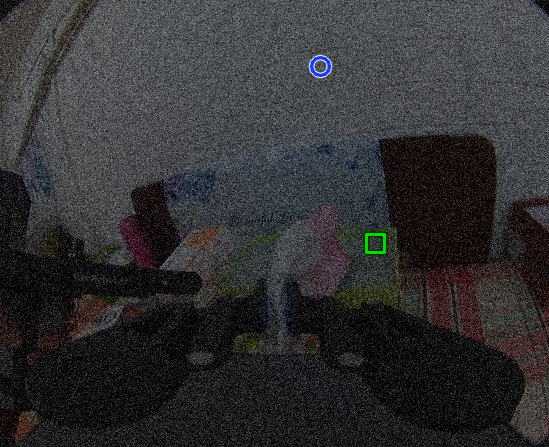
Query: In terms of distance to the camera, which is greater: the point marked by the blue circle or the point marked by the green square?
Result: The point marked by the green square
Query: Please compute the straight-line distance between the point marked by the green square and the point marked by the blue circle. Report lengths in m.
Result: 0.320 m
